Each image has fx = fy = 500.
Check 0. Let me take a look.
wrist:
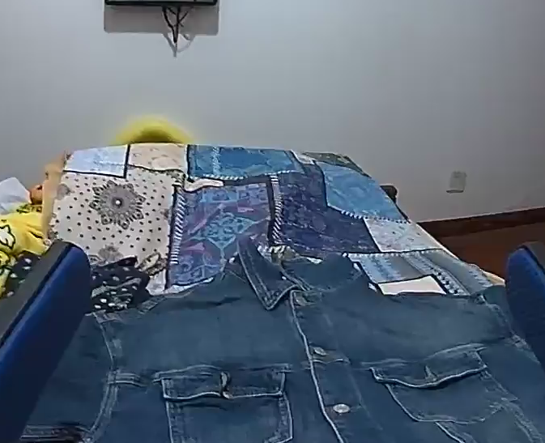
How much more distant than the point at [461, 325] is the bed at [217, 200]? 350mm
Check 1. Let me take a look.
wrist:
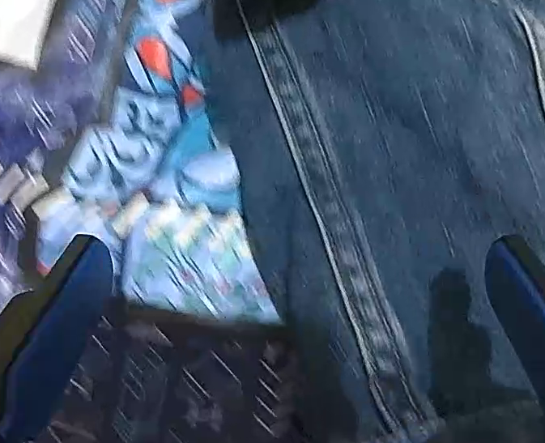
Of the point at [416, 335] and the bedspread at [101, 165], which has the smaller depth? the point at [416, 335]
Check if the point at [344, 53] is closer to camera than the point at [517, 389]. no
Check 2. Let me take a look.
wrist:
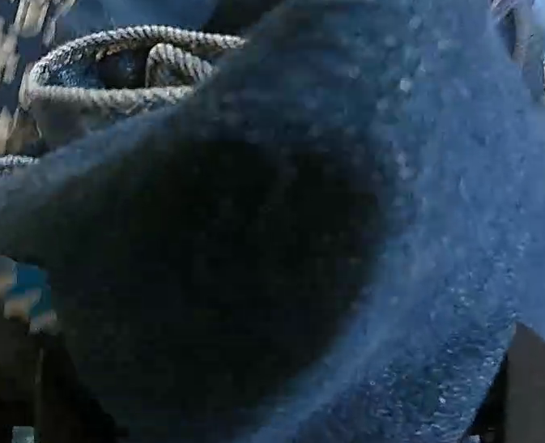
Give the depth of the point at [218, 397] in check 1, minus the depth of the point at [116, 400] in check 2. 82mm
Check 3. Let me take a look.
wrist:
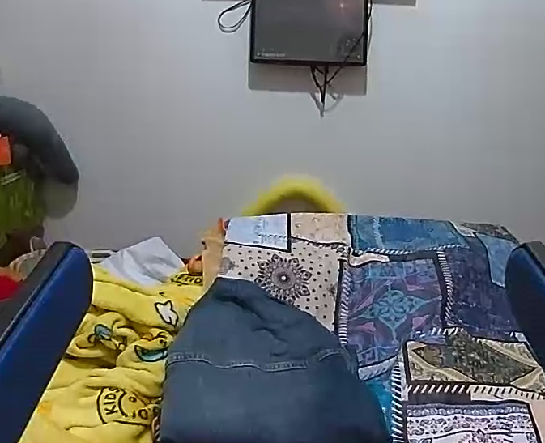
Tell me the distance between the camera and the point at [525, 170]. 1716mm
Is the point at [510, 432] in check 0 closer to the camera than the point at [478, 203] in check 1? no
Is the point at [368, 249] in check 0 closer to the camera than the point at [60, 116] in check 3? yes
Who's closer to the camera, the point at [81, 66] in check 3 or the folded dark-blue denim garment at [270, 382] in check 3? the folded dark-blue denim garment at [270, 382] in check 3
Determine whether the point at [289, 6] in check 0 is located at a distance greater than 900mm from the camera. yes
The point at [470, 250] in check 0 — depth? 1999mm
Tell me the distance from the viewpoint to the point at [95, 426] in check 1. 152mm
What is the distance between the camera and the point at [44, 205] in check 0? 835mm
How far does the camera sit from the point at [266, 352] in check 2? 62mm
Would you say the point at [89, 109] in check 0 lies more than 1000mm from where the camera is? yes
